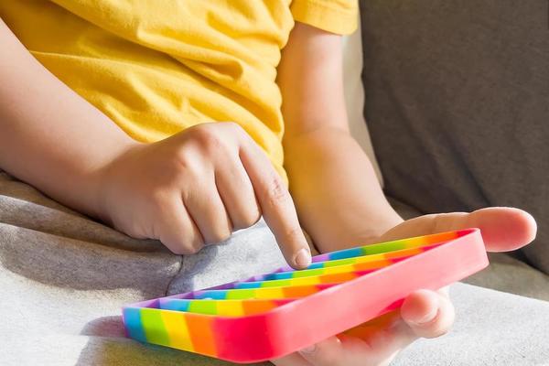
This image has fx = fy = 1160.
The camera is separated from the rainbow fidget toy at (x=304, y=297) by 16.1 inches.
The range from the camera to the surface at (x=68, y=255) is 19.8 inches.
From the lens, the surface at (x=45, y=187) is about 21.0 inches away.
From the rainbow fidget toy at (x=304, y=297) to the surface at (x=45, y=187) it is 6.8 inches.
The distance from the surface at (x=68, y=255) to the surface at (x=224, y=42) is 6.4 inches.
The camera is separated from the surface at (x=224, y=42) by 24.0 inches.
